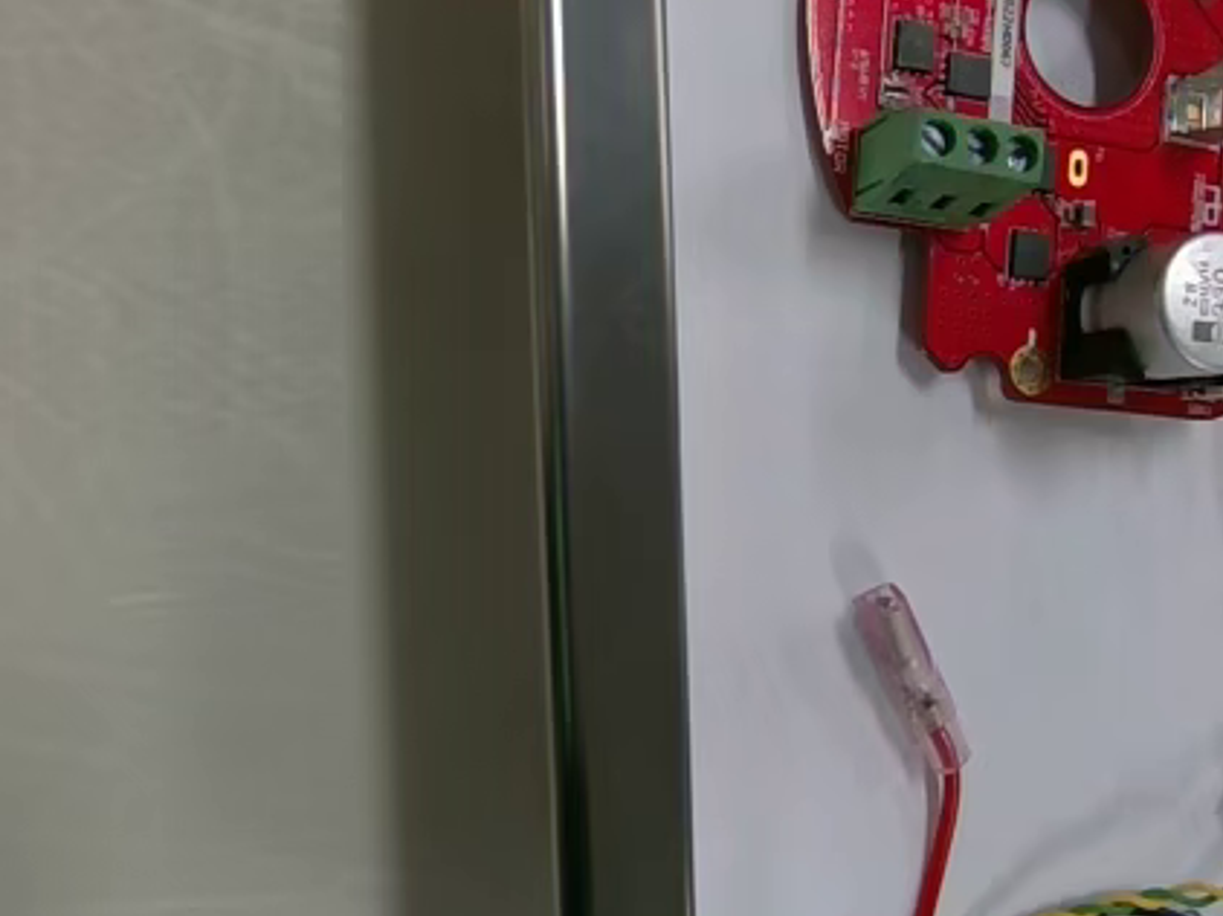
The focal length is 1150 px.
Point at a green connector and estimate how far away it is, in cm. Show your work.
Pixel: (943, 169)
Opposite edges: (860, 159), (1047, 181)
Apparent span = sqrt((1047 - 860)^2 + (181 - 159)^2) = 188 px
True span ≈ 2.5 cm
Depth = focal length * true span / apparent span = 1150 * 2.5 / 188 = 15.3 cm
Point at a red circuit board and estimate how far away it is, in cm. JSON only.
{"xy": [1123, 169], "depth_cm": 16.7}
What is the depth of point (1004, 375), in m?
0.163
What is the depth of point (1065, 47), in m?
0.169
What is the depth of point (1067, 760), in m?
0.172
